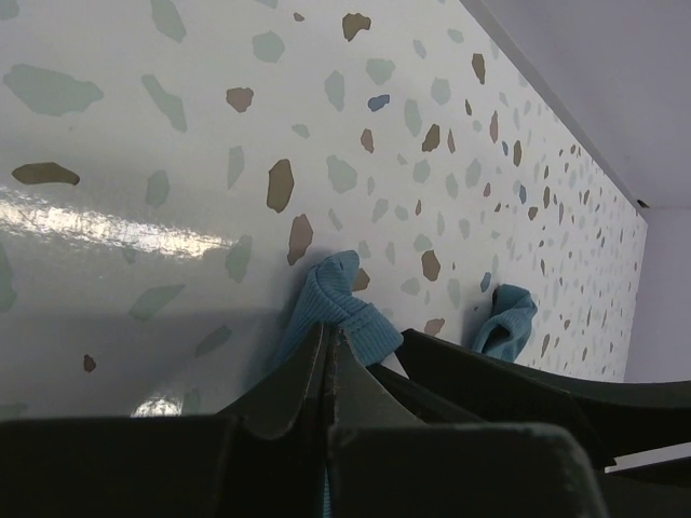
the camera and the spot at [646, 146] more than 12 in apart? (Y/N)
Y

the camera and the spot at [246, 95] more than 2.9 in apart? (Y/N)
Y

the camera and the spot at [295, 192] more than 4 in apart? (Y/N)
Y

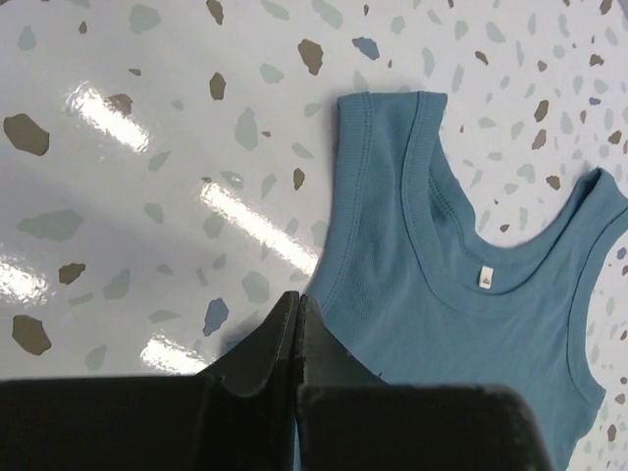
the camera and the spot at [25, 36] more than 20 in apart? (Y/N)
N

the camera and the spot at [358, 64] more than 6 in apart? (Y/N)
Y

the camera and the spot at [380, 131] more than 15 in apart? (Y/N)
N

